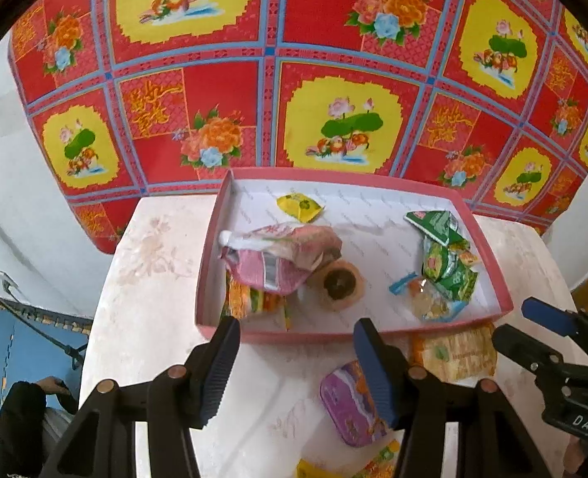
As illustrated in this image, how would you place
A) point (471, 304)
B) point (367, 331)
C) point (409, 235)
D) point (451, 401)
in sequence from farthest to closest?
point (409, 235), point (471, 304), point (367, 331), point (451, 401)

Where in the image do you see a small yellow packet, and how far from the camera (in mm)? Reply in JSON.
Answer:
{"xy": [299, 207], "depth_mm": 243}

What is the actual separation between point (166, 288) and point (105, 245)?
230 millimetres

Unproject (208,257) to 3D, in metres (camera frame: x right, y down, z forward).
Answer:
(-0.067, 0.014, 0.191)

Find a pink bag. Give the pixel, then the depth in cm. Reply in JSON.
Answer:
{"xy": [280, 255], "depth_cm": 15.4}

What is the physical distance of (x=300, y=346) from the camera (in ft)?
0.575

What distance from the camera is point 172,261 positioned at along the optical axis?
0.695ft

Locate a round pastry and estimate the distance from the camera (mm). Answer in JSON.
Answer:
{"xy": [341, 285], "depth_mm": 201}

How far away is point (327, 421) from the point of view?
0.459ft

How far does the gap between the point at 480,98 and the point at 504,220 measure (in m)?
0.230

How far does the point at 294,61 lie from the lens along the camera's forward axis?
0.573 feet

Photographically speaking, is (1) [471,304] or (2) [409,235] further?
(2) [409,235]

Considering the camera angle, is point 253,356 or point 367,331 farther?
point 253,356

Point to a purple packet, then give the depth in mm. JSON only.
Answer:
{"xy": [347, 405], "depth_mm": 135}

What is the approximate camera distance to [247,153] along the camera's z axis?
244mm

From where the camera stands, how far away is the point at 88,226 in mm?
287

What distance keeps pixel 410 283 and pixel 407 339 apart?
49mm

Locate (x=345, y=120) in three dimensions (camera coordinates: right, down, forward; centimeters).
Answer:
(4.8, -11.3, 22.1)

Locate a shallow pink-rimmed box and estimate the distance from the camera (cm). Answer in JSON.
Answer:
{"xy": [297, 338], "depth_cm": 16.0}

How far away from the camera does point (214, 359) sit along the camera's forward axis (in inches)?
3.13

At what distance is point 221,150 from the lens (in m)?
0.237

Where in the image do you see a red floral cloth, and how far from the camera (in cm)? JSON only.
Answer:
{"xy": [305, 76], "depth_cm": 18.6}

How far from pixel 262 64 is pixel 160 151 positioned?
0.437ft
